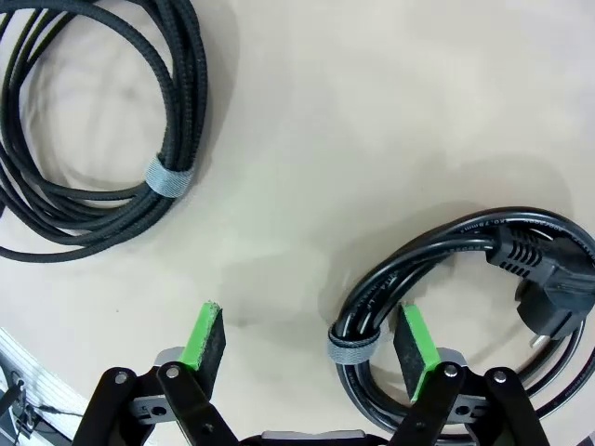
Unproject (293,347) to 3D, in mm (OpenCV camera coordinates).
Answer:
(-3, 55, 160)

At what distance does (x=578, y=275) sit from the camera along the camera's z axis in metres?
0.098

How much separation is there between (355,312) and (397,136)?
0.229 ft

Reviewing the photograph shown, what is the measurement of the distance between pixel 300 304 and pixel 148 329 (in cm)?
8.8

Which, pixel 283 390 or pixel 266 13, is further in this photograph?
pixel 283 390

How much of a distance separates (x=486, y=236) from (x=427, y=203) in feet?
0.091

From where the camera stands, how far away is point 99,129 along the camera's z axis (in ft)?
0.422

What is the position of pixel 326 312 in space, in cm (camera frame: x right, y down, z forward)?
(1.2, 3.6, 15.0)

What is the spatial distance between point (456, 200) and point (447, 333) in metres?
0.066

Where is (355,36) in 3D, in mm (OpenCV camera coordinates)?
(20, -71, 106)

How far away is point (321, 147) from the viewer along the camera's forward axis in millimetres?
123

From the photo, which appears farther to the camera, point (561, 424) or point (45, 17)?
point (561, 424)

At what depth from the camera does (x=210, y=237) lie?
0.142 metres

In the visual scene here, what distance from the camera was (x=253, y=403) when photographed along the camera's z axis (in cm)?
18.0

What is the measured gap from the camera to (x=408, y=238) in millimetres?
132

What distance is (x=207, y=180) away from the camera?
0.435 feet

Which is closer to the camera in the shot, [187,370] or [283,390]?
[187,370]

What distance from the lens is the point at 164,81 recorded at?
3.81 inches

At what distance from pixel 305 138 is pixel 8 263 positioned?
21.3 centimetres

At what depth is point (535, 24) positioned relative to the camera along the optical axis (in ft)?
0.302

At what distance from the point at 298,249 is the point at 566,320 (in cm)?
11.9
